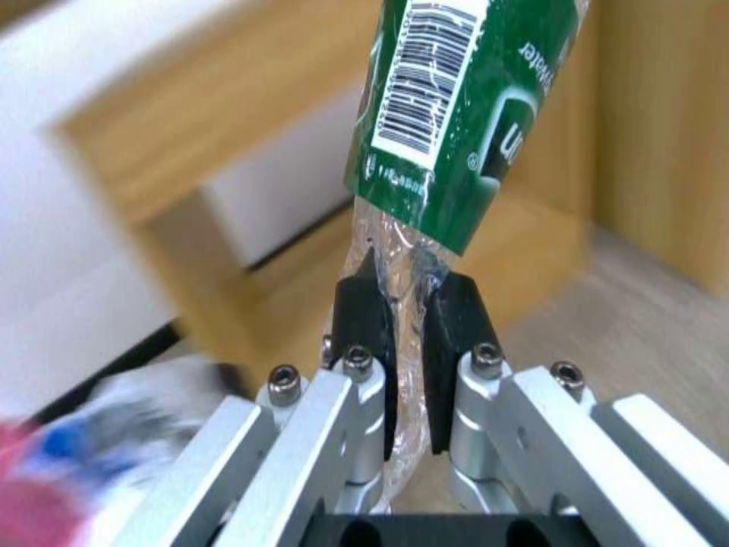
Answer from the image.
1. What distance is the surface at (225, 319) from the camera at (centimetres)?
about 52.5 centimetres
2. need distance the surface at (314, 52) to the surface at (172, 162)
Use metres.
about 0.164 metres
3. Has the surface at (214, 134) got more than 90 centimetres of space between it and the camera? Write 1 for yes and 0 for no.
0
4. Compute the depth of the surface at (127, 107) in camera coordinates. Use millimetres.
about 339 millimetres
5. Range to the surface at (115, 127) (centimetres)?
about 34.0 centimetres
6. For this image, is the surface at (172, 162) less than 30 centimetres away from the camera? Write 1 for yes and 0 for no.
0
